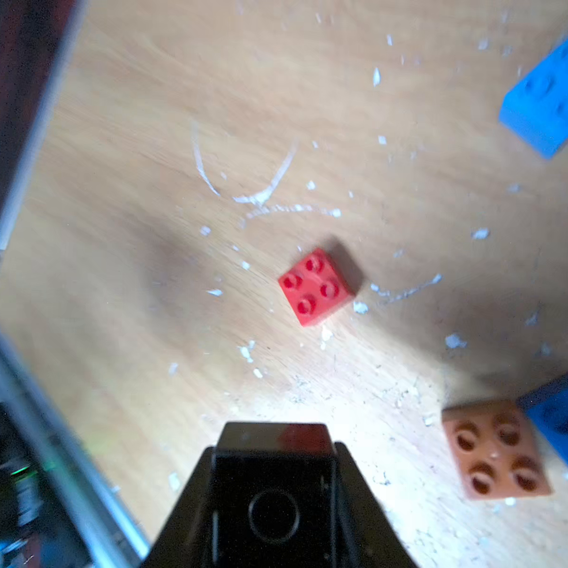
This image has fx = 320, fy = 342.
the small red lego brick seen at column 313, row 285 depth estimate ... 18.1 centimeters
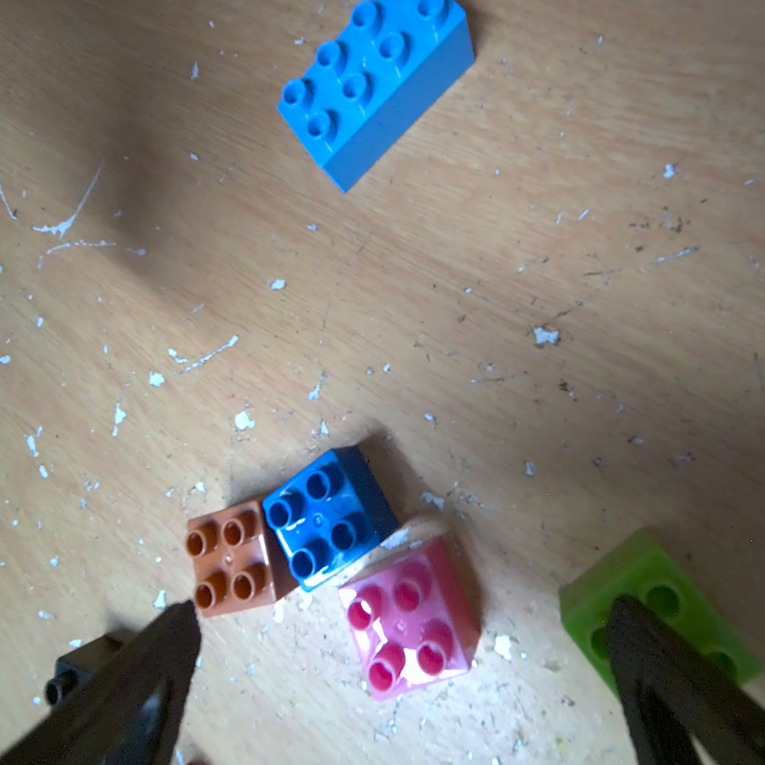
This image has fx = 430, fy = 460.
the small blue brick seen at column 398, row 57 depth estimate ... 13.7 centimeters
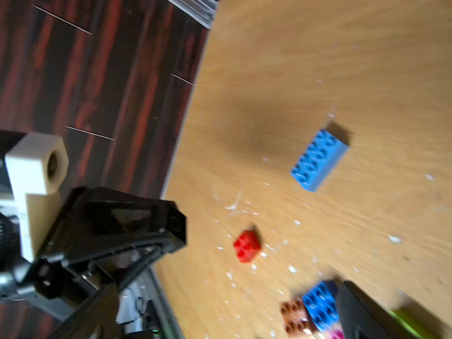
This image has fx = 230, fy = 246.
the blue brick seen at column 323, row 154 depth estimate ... 25.2 centimeters
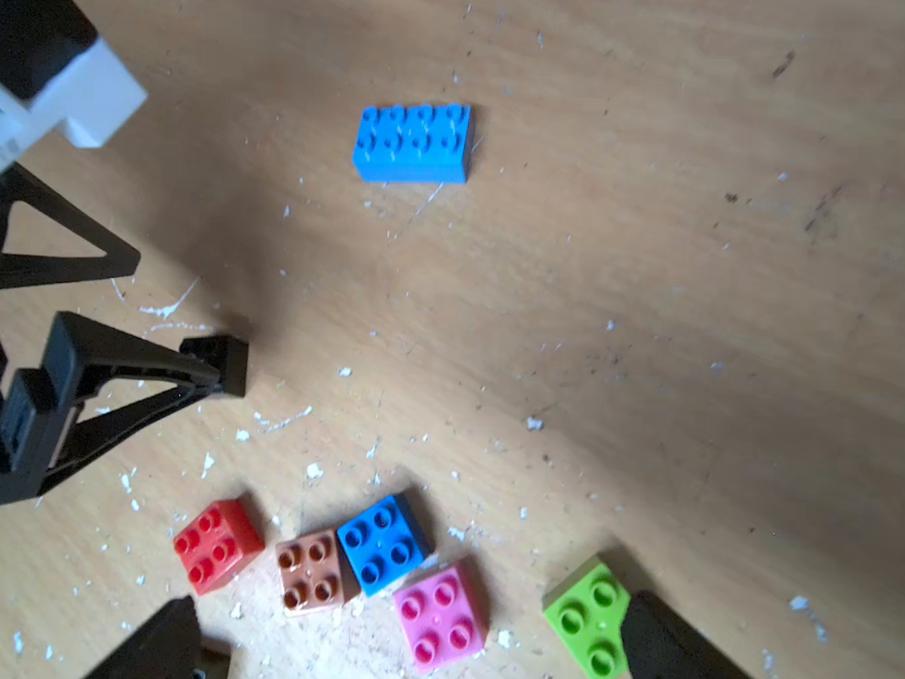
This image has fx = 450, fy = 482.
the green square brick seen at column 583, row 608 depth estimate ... 17.7 centimeters
